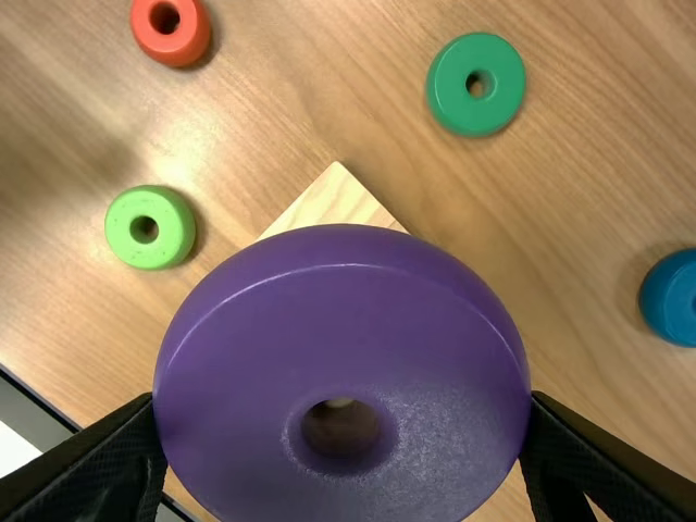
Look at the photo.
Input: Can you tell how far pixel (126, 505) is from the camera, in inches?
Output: 3 in.
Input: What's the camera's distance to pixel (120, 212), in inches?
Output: 10 in.
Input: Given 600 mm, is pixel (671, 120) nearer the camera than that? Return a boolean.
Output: True
